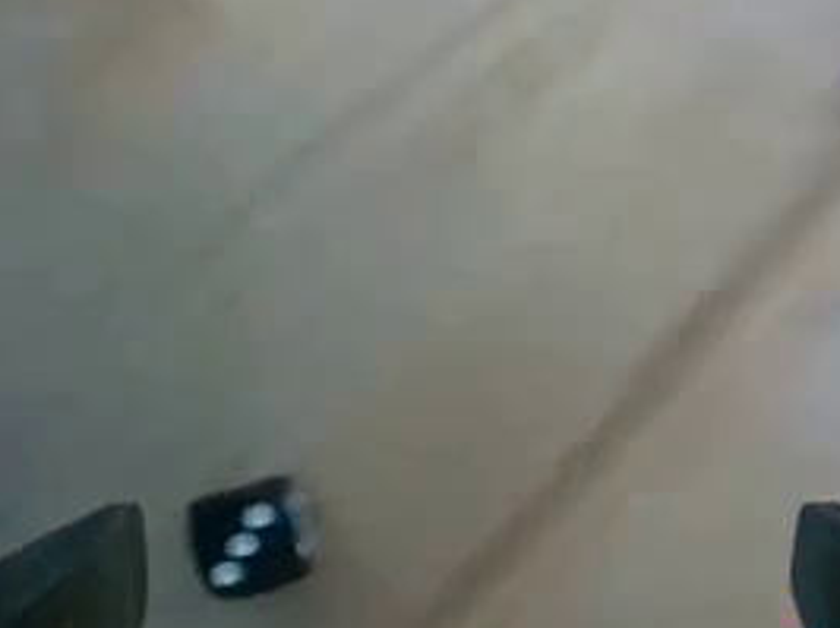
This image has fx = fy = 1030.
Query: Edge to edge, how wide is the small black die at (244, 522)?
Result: About 0.015m
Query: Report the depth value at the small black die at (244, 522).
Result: About 0.130m
